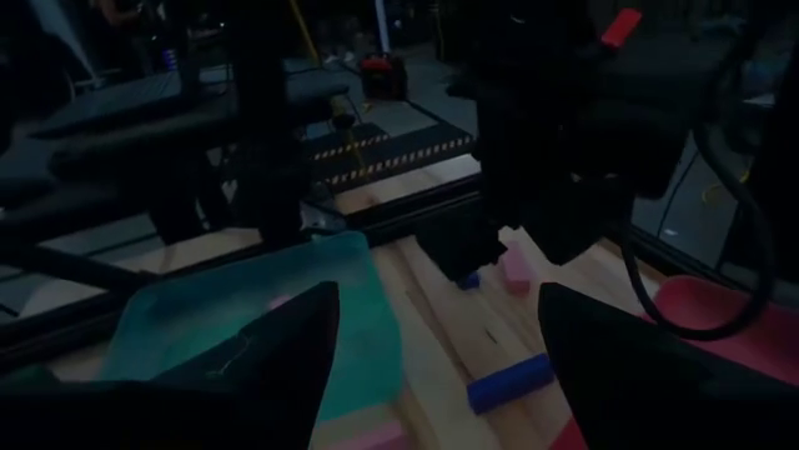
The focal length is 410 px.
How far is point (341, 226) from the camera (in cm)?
56.2
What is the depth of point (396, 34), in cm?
471.4
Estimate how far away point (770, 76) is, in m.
2.476
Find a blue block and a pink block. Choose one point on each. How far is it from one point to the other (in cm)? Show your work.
Blue block: at (526, 376), depth ≈ 33.0 cm
Pink block: at (517, 274), depth ≈ 44.7 cm
Offset in the image plane ≈ 7.5 cm
Depth offset = 44.7 - 33.0 = 11.7 cm
Distance = √(offset in the image plane² + depth offset²) = √(7.5² + 11.7²) = 13.9 cm
